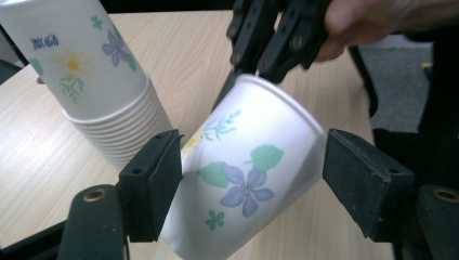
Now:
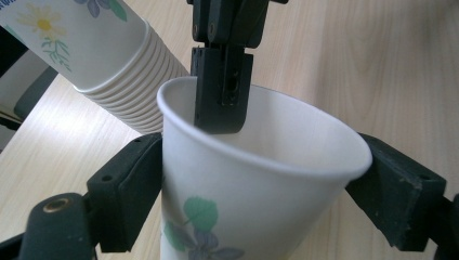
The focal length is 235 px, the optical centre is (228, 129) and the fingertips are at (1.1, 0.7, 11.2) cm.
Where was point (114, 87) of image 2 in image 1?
[111, 122]
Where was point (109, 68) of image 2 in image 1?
[111, 106]
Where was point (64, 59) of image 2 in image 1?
[76, 93]
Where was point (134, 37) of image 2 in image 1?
[138, 85]
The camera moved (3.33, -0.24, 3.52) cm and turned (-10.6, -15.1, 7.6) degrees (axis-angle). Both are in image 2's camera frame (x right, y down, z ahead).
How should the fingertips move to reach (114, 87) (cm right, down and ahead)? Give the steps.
Same point in image 1: (111, 122)
Lens distortion: small
With the camera's turn undone = (111, 122) rotated by (10.6, 15.1, -7.6) degrees = (177, 91)
Disparity in x = 177 - 114 = 63 px
Pixels from centre = 177 - 228 = -51 px
Depth = (focal length * move right - pixels from centre * move ahead) / disparity = (235 * 3.33 - (-51) * 3.52) / 63 = (782.55 - (-179.52)) / 63 = 962.07 / 63 = 15.3 cm
Right of the camera = (x - centre x) * depth / focal length = (114 - 228) * 15.3 / 235 = -7.4 cm
Down from the camera = (y - centre y) * depth / focal length = (87 - 129) * 15.3 / 235 = -2.7 cm
From the fingertips = (right, down, depth) - fingertips = (-7.4, -2.7, 15.3) - (1.1, 0.7, 11.2) = (-8.5, -3.4, 4.1) cm
Between the fingers? no
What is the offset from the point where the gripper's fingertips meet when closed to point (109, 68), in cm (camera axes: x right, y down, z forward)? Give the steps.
Same point in image 1: (111, 106)
Lens distortion: small
With the camera's turn undone = (111, 106) rotated by (10.6, 15.1, -7.6) degrees = (174, 76)
Disparity in x = 174 - 109 = 65 px
Pixels from centre = 174 - 228 = -54 px
Depth = (focal length * move right - pixels from centre * move ahead) / disparity = (235 * 3.33 - (-54) * 3.52) / 65 = (782.55 - (-190.08)) / 65 = 972.63 / 65 = 15.0 cm
Right of the camera = (x - centre x) * depth / focal length = (109 - 228) * 15.0 / 235 = -7.6 cm
Down from the camera = (y - centre y) * depth / focal length = (68 - 129) * 15.0 / 235 = -3.9 cm
From the fingertips = (right, down, depth) - fingertips = (-7.6, -3.9, 15.0) - (1.1, 0.7, 11.2) = (-8.7, -4.6, 3.8) cm
Between the fingers? no
